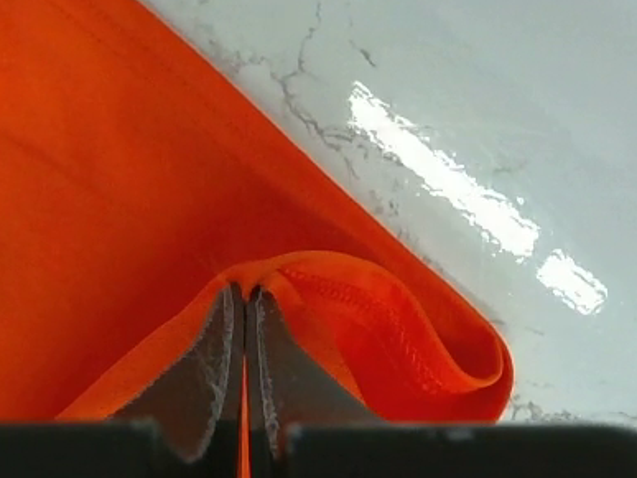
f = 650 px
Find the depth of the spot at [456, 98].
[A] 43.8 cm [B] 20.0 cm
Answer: [B] 20.0 cm
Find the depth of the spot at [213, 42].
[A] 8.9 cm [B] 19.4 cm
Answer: [B] 19.4 cm
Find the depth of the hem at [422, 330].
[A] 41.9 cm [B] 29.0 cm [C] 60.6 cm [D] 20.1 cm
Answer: [D] 20.1 cm
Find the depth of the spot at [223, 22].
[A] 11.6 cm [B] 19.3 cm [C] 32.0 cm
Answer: [B] 19.3 cm
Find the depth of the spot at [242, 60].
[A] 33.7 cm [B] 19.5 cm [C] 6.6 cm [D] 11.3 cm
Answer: [B] 19.5 cm
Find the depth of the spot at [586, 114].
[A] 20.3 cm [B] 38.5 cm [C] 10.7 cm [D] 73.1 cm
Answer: [A] 20.3 cm
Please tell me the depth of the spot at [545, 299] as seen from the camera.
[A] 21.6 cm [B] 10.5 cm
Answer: [A] 21.6 cm
